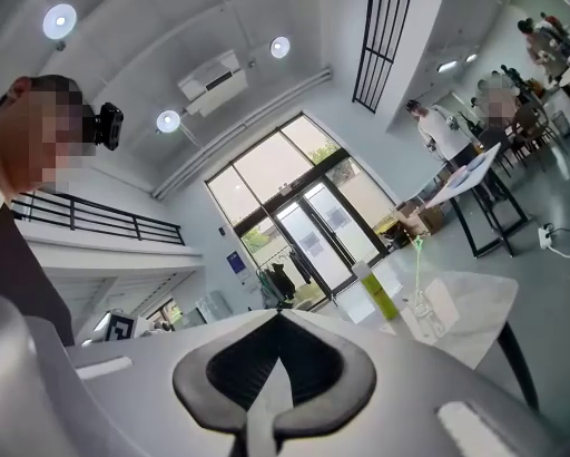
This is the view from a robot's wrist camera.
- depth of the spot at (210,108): 3262 mm
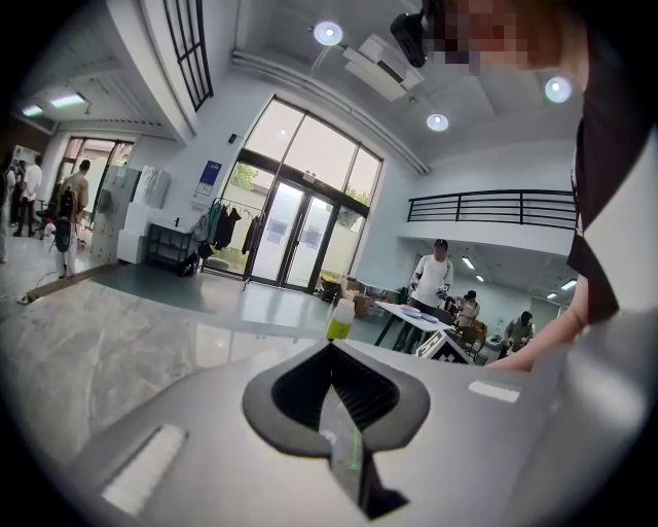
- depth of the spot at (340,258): 4005 mm
